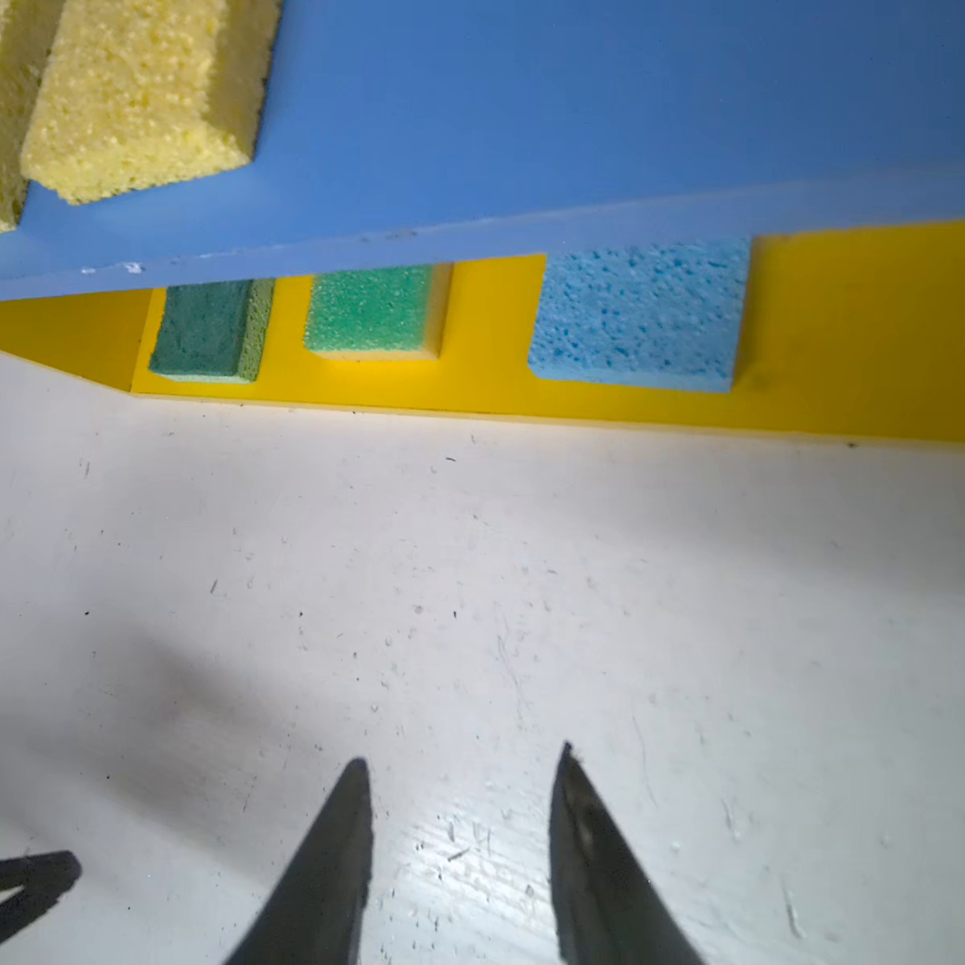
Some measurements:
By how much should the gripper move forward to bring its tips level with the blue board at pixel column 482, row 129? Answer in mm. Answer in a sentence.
The gripper's remaining advance to be level with the blue board at pixel column 482, row 129 is 58 mm.
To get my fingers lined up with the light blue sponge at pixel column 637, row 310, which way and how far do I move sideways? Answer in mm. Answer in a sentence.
The lateral move that lines the hand up with the light blue sponge at pixel column 637, row 310 is 66 mm to the right.
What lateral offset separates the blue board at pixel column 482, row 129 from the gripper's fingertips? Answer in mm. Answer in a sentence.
In the left-right direction, the blue board at pixel column 482, row 129 is displaced from the claw by 3 mm to the right.
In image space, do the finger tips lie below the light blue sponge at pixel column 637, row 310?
Yes.
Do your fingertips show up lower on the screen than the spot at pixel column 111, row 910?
No.
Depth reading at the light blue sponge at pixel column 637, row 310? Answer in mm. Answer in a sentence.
Measured from the camera, the light blue sponge at pixel column 637, row 310 is 205 mm away.
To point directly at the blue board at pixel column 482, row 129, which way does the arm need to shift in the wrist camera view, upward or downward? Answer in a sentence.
To line up on the blue board at pixel column 482, row 129, the camera view shows the gripper should go up.
